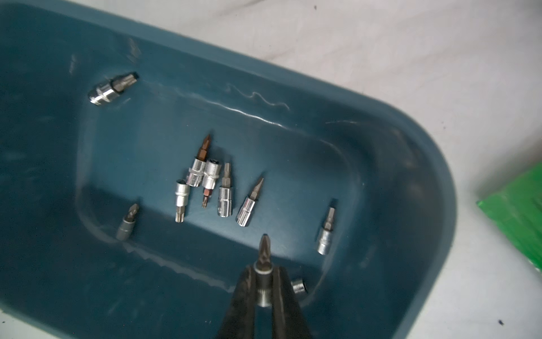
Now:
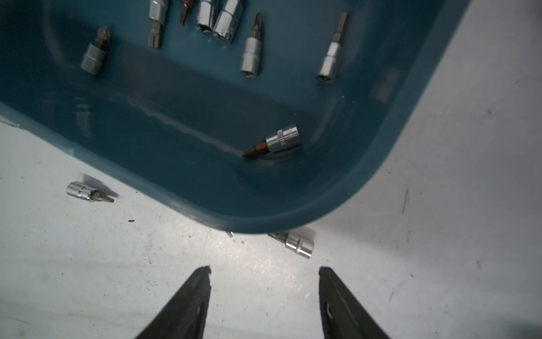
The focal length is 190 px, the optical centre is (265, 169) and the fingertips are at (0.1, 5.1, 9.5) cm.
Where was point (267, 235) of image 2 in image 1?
out of view
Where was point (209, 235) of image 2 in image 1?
out of view
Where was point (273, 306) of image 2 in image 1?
out of view
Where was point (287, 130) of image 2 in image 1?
[296, 285]
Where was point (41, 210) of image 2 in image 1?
out of view
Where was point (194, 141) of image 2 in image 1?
[221, 292]
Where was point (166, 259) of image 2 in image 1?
out of view
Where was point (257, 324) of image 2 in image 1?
out of view
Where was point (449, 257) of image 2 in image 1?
out of view
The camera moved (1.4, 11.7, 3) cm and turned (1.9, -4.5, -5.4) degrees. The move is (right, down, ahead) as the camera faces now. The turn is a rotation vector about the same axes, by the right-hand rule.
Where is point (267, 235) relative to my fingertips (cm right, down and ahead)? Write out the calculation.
In image 1: out of view, so can't triangulate
Depth by eye ≈ 13.0 cm
Right of the camera ≈ 0.2 cm
Down from the camera ≈ 4.2 cm
From the fingertips = (right, down, depth) - fingertips = (0.2, 4.2, 13.0) - (0.1, 5.1, 9.5) = (0.1, -0.9, 3.5) cm
Would the fingertips close on that exact spot? no
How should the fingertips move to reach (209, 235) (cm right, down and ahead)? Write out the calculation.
In image 1: out of view, so can't triangulate
Depth by eye ≈ 14.3 cm
Right of the camera ≈ -4.2 cm
Down from the camera ≈ 4.6 cm
From the fingertips = (right, down, depth) - fingertips = (-4.2, 4.6, 14.3) - (0.1, 5.1, 9.5) = (-4.3, -0.5, 4.8) cm
Would the fingertips close on that exact spot? no
